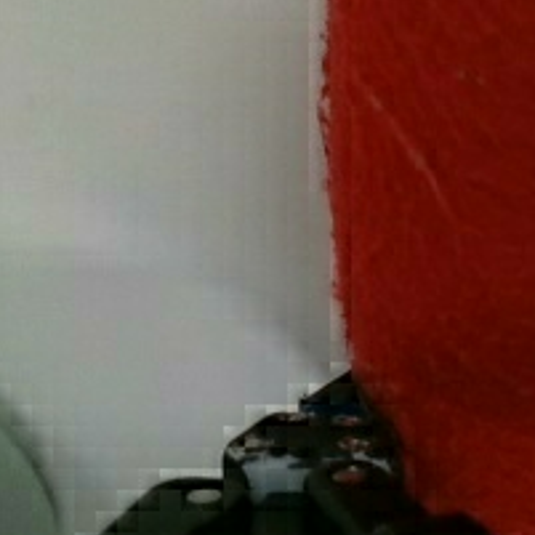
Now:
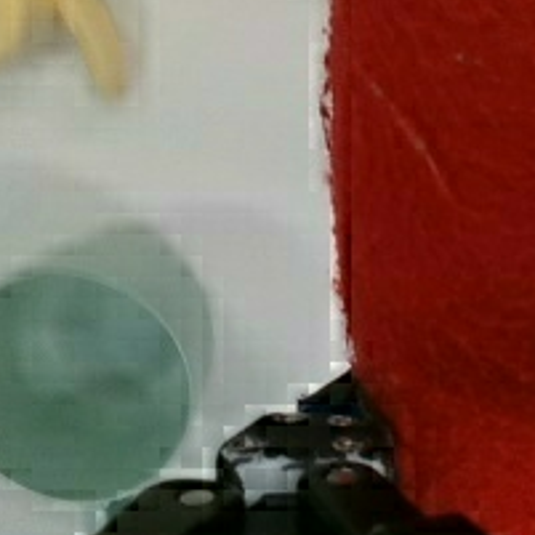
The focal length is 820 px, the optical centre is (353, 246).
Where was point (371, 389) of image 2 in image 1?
on the gripper
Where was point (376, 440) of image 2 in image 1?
on the gripper
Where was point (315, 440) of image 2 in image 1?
on the gripper
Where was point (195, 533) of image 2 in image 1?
on the gripper
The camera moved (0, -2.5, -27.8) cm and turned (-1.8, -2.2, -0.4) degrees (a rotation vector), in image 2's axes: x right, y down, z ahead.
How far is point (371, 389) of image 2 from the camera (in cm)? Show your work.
Same point in image 1: it moves with the camera, so can't triangulate
Depth ~ 13.0 cm
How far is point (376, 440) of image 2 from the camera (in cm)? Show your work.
Same point in image 1: it moves with the camera, so can't triangulate
Depth ~ 12.3 cm
